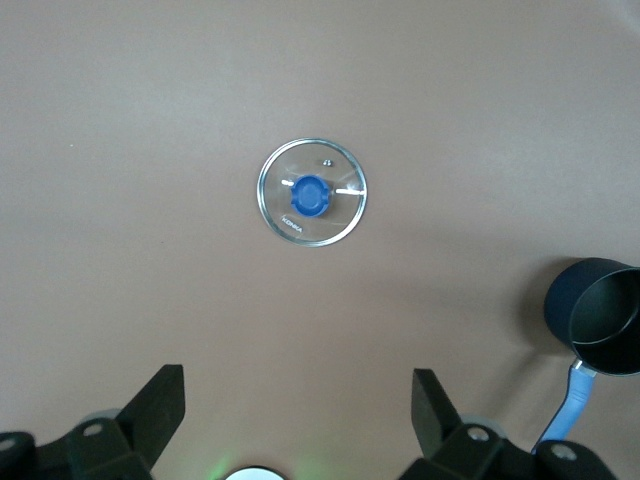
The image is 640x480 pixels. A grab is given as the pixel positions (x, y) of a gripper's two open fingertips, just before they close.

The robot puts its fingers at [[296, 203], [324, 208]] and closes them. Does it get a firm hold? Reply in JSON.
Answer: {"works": false, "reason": "too_narrow"}

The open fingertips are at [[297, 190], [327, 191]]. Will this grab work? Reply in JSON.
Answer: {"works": false, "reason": "too_narrow"}

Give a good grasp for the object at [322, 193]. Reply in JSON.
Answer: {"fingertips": [[289, 179], [333, 209]]}

